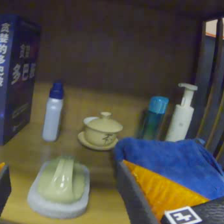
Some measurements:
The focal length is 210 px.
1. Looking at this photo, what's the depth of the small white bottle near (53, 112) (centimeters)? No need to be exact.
41 centimeters.
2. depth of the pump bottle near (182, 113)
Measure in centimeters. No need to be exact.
44 centimeters.
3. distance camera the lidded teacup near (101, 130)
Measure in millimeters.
405 millimeters.
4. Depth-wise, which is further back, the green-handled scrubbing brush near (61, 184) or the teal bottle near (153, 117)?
The teal bottle.
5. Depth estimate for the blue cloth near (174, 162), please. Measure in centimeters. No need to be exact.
33 centimeters.
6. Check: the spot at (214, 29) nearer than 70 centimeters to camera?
Yes.
